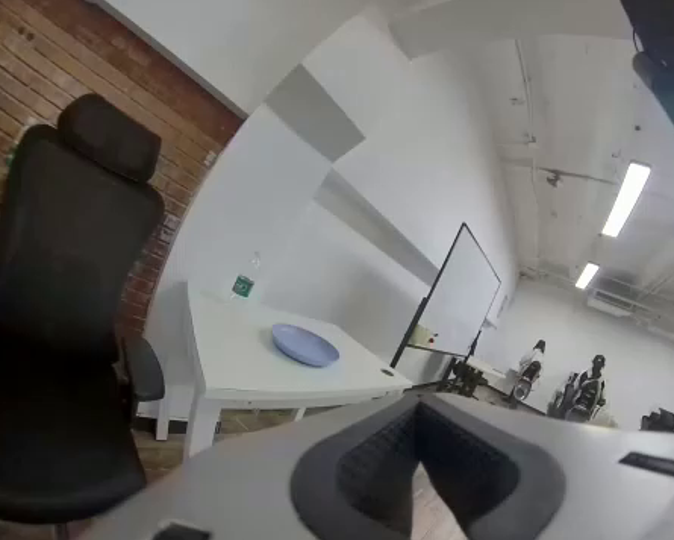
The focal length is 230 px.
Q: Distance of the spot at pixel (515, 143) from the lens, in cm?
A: 186.0 cm.
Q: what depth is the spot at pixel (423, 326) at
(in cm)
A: 135.1 cm.
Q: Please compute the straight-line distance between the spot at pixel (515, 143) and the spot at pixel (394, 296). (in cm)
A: 220.8 cm.
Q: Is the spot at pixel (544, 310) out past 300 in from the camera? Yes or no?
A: No.
